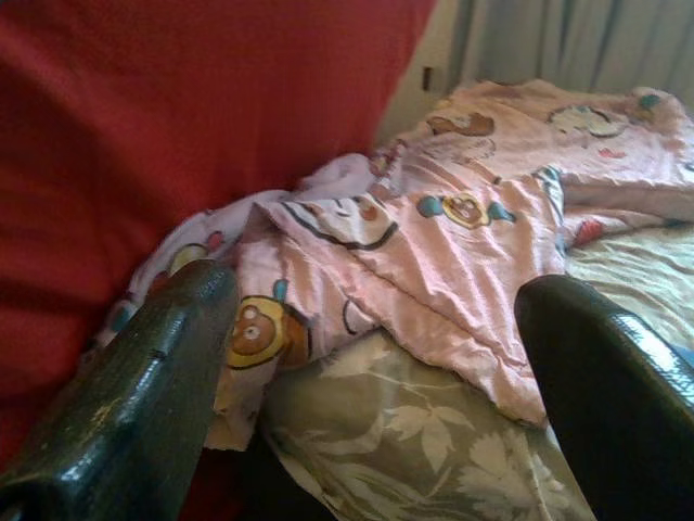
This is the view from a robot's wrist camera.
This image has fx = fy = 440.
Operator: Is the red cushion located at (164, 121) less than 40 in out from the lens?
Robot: yes
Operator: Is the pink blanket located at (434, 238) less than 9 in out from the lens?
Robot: no
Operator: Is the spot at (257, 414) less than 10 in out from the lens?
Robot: no
